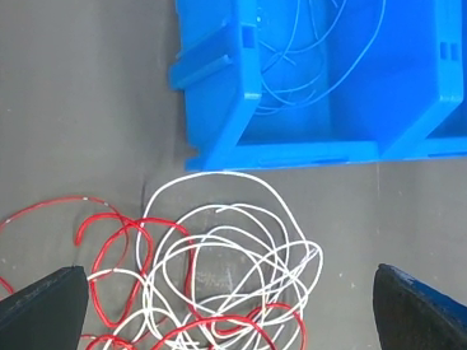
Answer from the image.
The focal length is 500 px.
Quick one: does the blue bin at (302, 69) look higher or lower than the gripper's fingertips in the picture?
Higher.

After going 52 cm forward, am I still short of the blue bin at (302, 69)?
No.

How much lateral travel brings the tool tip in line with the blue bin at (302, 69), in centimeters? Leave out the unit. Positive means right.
6.0

